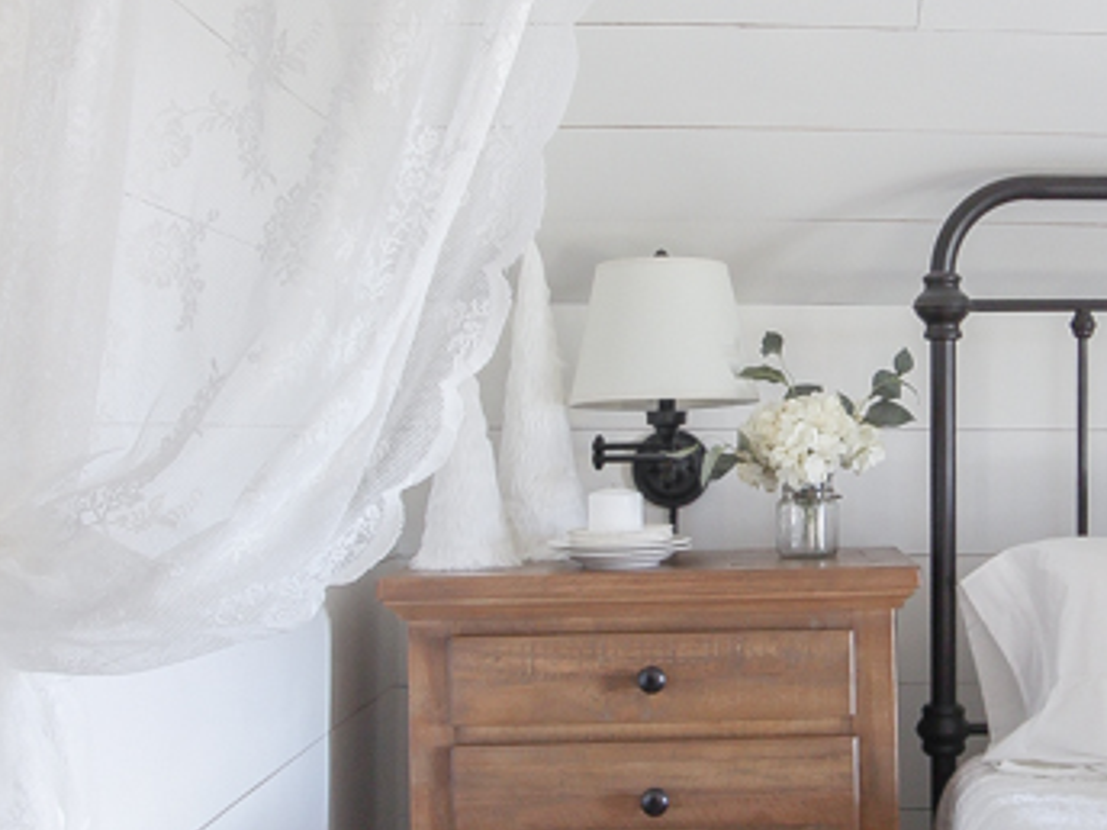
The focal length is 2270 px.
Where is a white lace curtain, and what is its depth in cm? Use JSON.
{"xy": [223, 69], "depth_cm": 166.7}
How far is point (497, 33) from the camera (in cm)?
164.3
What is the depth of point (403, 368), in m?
1.691
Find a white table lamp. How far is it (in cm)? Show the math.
Pixel: (658, 365)
Opposite edges: (658, 503), (661, 255)
Apparent span = sqrt((661 - 658)^2 + (503 - 255)^2) = 248 px
True span: about 34.7 cm
Distance from the camera = focal length * true span / apparent span = 2270 * 34.7 / 248 = 317.6 cm
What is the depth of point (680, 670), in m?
3.003
